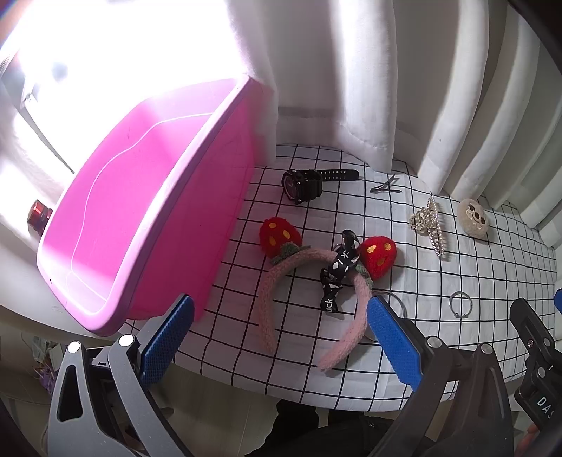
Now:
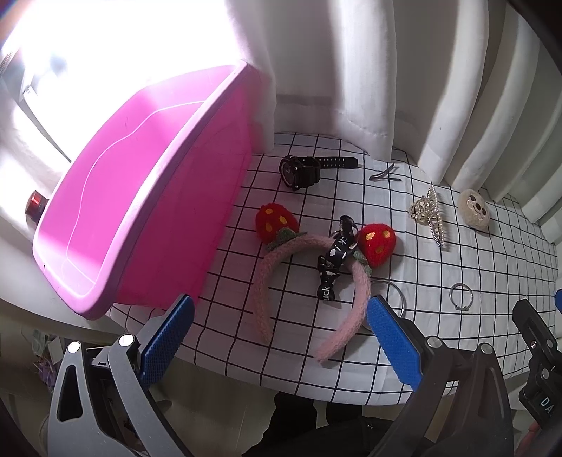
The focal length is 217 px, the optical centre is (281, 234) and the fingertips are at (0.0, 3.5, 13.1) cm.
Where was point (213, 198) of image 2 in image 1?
[218, 213]
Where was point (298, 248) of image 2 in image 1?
[301, 262]
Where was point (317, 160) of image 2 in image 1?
[319, 173]
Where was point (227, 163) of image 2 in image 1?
[231, 176]
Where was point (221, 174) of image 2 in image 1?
[225, 190]
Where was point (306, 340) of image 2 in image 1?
[310, 350]
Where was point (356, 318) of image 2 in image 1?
[358, 328]
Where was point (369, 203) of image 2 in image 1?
[370, 215]
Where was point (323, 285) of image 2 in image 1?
[326, 297]
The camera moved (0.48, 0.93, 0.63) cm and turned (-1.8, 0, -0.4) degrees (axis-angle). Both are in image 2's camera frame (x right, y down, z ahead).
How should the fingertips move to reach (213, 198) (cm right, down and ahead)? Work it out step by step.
Same point in image 1: (218, 213)
Lens distortion: small
Without the rotation = (218, 213) rotated by (1.8, 0, 0.4) degrees = (218, 206)
Disparity in y = 206 - 198 = 8 px, too small to triangulate
Depth ~ 26.5 cm
Right of the camera ~ -8.7 cm
Down from the camera ~ -4.6 cm
Offset = (right, down, depth) - fingertips = (-8.7, -4.6, 26.5) - (0.0, 3.5, 13.1) = (-8.7, -8.1, 13.4) cm
Between the fingers? no
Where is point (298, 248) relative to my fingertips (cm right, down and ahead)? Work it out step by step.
Same point in image 1: (301, 262)
Lens distortion: small
Without the rotation = (301, 262) rotated by (1.8, 0, 0.4) degrees = (301, 255)
Disparity in y = 255 - 248 = 7 px, too small to triangulate
Depth ~ 27.4 cm
Right of the camera = (x - centre x) * depth / focal length = (298 - 281) * 27.4 / 217 = 2.1 cm
Down from the camera = (y - centre y) * depth / focal length = (248 - 234) * 27.4 / 217 = 1.8 cm
Offset = (right, down, depth) - fingertips = (2.1, 1.8, 27.4) - (0.0, 3.5, 13.1) = (2.1, -1.7, 14.3) cm
Between the fingers? no
